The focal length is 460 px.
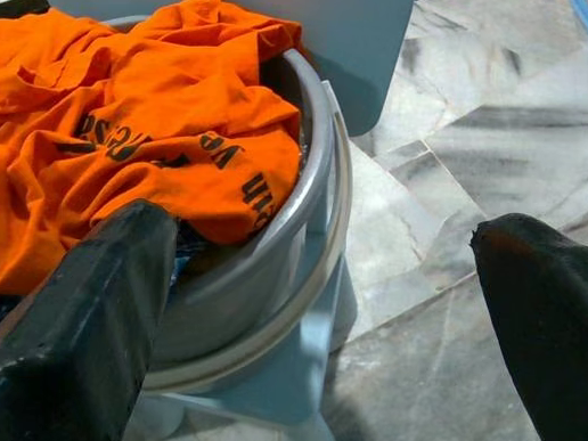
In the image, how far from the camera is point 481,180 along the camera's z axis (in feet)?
3.38

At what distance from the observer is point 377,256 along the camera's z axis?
942 mm

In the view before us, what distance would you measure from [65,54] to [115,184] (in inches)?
6.30

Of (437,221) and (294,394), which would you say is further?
(437,221)

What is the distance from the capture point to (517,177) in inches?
40.57

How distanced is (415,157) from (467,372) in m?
0.50

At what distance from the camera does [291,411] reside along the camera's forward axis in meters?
0.54

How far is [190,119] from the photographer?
0.28 meters

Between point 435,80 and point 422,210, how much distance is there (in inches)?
17.17

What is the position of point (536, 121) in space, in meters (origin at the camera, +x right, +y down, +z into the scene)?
(0.591, -0.242, 1.123)

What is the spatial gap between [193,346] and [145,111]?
0.17 m

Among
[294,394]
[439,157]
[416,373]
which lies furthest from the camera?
[439,157]

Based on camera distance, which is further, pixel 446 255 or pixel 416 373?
pixel 446 255

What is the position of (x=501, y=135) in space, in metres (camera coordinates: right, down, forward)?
(0.500, -0.205, 1.106)

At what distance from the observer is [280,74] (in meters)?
0.40

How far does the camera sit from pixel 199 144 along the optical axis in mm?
265

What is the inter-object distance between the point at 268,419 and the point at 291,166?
0.35 metres

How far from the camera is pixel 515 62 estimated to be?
4.115ft

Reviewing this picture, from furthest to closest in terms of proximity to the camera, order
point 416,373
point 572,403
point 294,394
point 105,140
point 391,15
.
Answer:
point 416,373, point 294,394, point 391,15, point 105,140, point 572,403

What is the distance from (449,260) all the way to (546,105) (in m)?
0.54

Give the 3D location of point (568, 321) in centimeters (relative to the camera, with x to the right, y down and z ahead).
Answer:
(4.1, 1.5, 6.9)

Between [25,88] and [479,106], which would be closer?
[25,88]

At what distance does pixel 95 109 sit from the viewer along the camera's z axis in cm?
28.1
